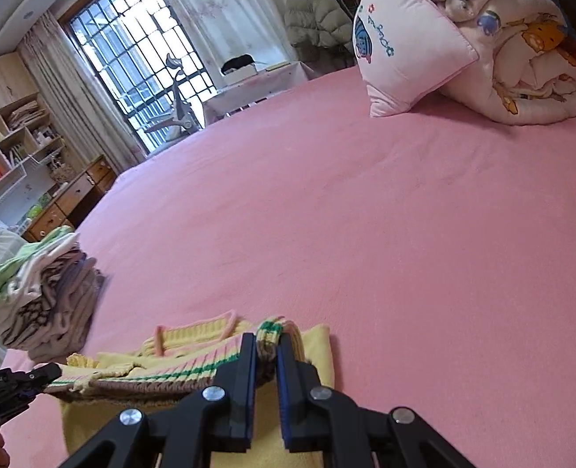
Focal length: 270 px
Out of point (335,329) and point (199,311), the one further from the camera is point (199,311).
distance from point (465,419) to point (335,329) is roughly 6 inches
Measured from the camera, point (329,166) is 20 inches away.
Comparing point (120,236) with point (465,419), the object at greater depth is point (120,236).
